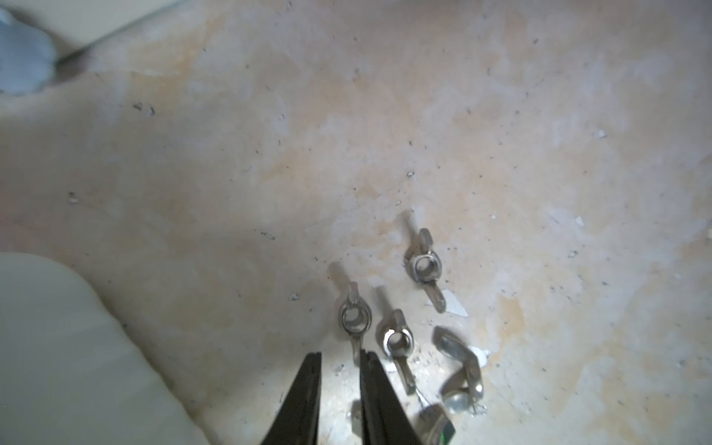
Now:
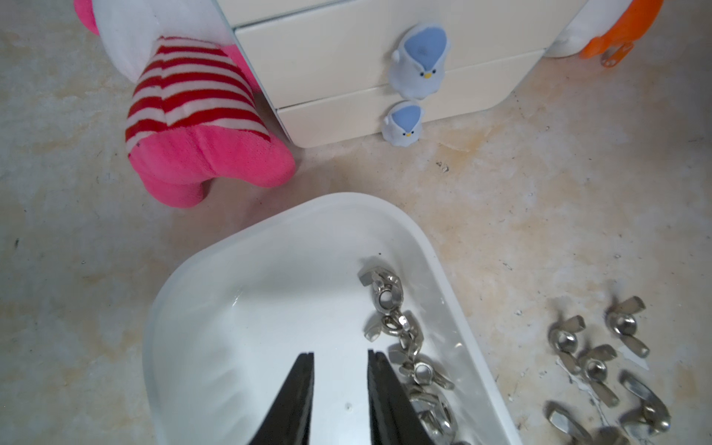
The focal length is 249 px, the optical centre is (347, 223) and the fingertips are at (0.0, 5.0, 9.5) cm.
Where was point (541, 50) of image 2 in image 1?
out of view
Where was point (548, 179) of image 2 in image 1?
[302, 86]
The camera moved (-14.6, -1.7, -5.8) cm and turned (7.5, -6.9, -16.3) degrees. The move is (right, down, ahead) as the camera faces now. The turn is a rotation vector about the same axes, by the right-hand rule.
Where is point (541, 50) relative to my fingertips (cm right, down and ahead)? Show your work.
Match in image 1: out of view, so can't triangulate
Depth ≈ 15.1 cm
Right of the camera ≈ 11.9 cm
Down from the camera ≈ -9.8 cm
Offset = (right, down, depth) - fingertips = (11.9, -9.8, 15.1) - (0.0, 5.0, 9.5) = (11.9, -14.8, 5.6) cm
Would closing now pinch that exact spot? no
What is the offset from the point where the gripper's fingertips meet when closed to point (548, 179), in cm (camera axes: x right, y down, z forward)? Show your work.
Match in image 1: (302, 86)
Lens distortion: small
With the camera's turn undone = (302, 86) rotated by (-7.5, 6.9, 16.3) degrees = (367, 124)
Disparity in x = 367 - 548 = -181 px
Pixels from centre = 367 - 347 = 20 px
Depth = (focal length * move right - pixels from centre * move ahead) / disparity = (249 * (-14.6) - 20 * (-5.8)) / (-181) = (-3635.4 - (-116)) / (-181) = -3519.4 / (-181) = 19.4 cm
Right of the camera ≈ 15.7 cm
Down from the camera ≈ -3.2 cm
Offset = (right, down, depth) - fingertips = (15.7, -3.2, 19.4) - (0.0, 5.0, 9.5) = (15.7, -8.2, 9.9) cm
Would closing now pinch that exact spot? no
